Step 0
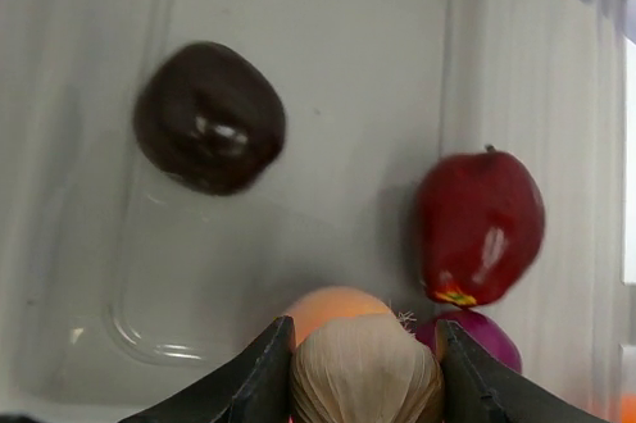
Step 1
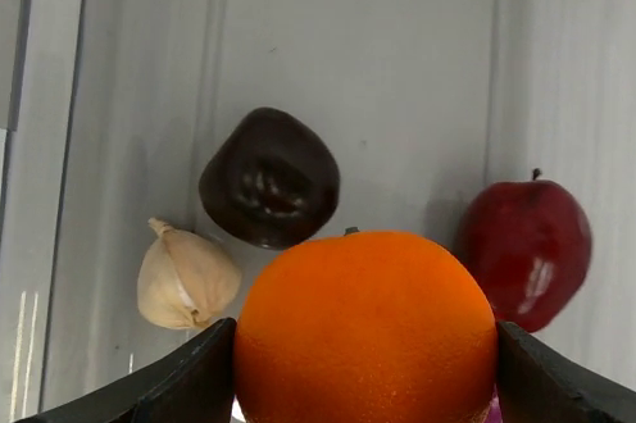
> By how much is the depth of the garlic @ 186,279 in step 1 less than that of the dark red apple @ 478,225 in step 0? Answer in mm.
36 mm
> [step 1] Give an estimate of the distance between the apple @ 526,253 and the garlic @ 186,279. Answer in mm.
167 mm
